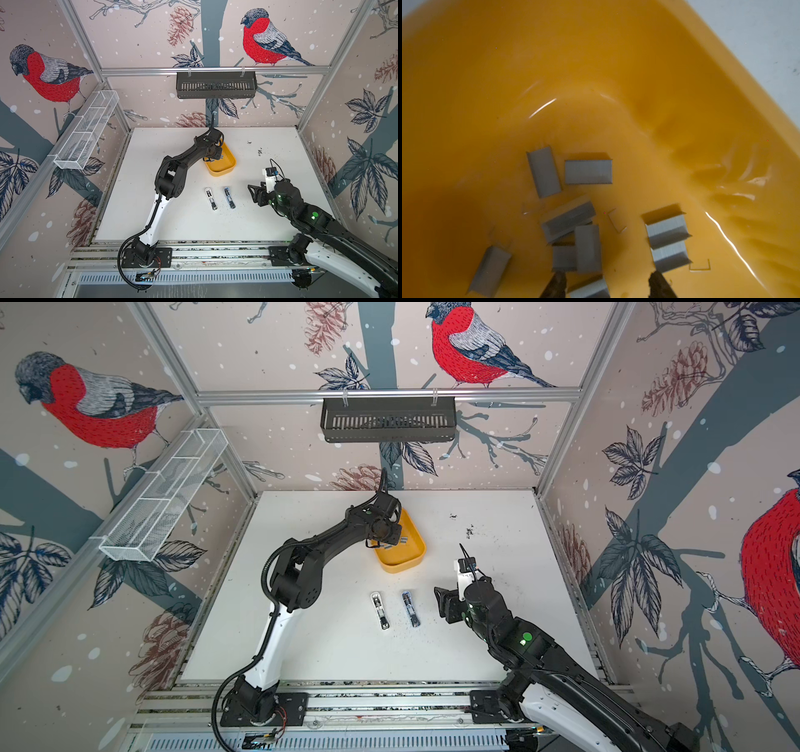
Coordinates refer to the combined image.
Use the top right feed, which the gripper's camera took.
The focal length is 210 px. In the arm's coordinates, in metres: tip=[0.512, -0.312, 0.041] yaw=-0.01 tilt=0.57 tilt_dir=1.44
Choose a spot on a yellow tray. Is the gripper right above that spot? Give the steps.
Yellow tray: pixel (442, 81)
Going straight down, the gripper lands at: (602, 266)
Error right in the image: about -0.057 m
Error up in the image: about 0.074 m
Image right, in the arm's axes = (cos(yaw), sin(yaw)) = (cos(-0.01), sin(-0.01)) = (1.000, -0.010)
Image up, in the arm's axes = (-sin(yaw), cos(yaw)) = (0.010, 1.000)
Move = error right * image right + error up * image up = -0.057 * (1.000, -0.010) + 0.074 * (0.010, 1.000) = (-0.056, 0.075) m
Goal = tip + move = (0.512, -0.312) + (-0.056, 0.075) = (0.456, -0.237) m
Length of the move = sqrt((-0.056)^2 + 0.075^2) = 0.094 m
Lined up (within 0.02 m)? 0.094 >= 0.02, so no
